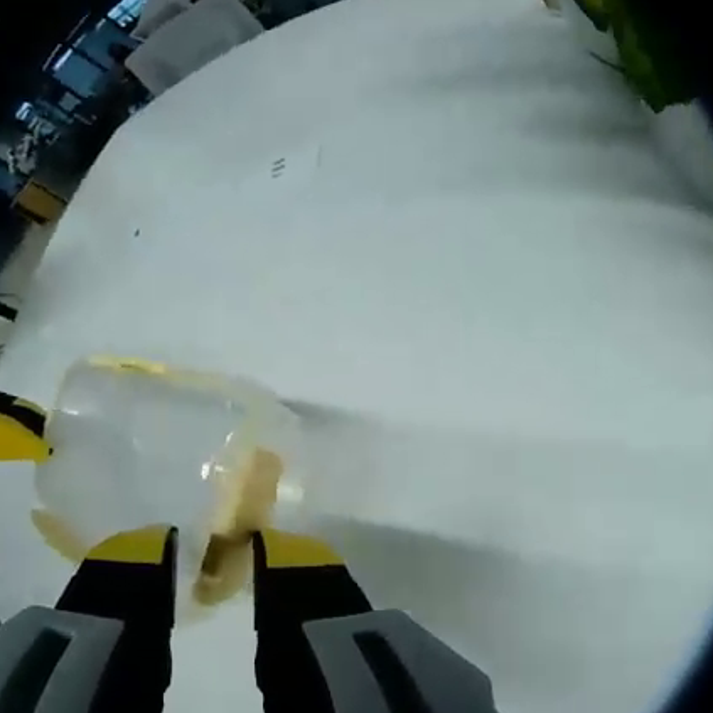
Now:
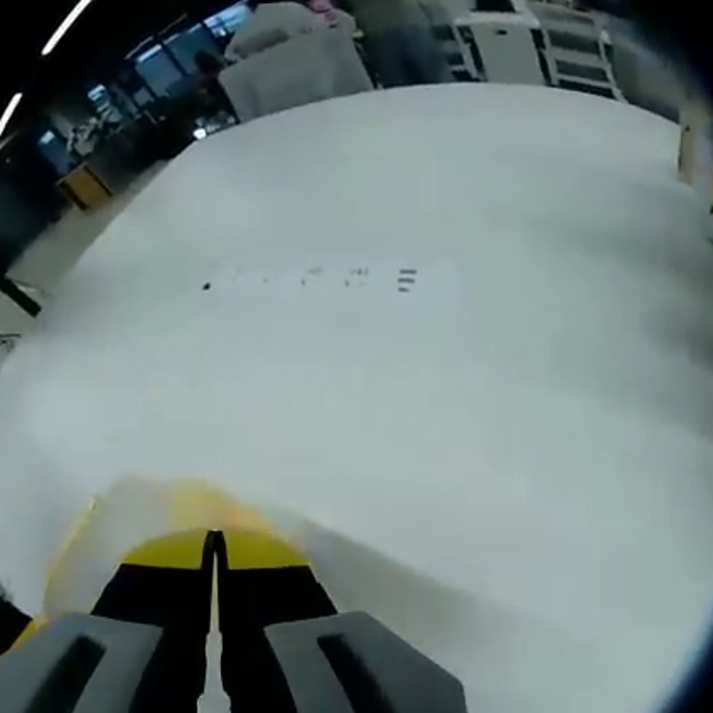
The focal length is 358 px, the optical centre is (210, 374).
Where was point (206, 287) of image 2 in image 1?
[137, 234]
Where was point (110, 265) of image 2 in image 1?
[67, 253]
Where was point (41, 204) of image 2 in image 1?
[3, 231]
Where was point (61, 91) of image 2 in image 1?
out of view
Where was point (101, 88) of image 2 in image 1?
[27, 105]
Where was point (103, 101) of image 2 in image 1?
[32, 117]
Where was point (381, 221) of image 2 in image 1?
[271, 133]
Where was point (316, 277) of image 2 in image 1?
[222, 193]
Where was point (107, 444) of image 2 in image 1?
hidden
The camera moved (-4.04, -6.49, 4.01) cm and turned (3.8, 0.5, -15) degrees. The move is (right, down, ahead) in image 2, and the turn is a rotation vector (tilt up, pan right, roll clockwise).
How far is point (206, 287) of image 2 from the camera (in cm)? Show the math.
Same point in image 1: (137, 234)
Lens distortion: too large to triangulate
Depth by eye ≈ 38.7 cm
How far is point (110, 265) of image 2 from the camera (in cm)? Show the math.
Same point in image 1: (67, 253)
Lens distortion: too large to triangulate
Depth by eye ≈ 61.5 cm
